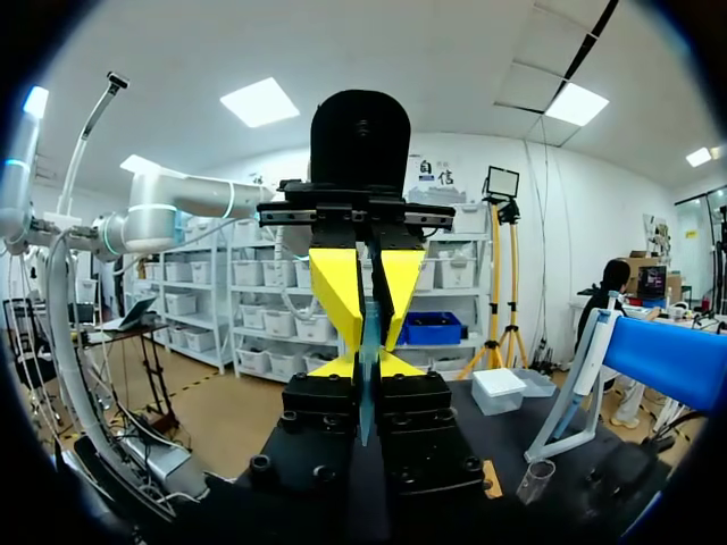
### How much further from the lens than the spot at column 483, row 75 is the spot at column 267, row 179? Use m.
1.35 m

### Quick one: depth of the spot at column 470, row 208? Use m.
1.72 m

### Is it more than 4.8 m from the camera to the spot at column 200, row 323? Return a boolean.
false

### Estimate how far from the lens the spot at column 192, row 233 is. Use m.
2.27 m

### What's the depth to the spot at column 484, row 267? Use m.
2.07 m

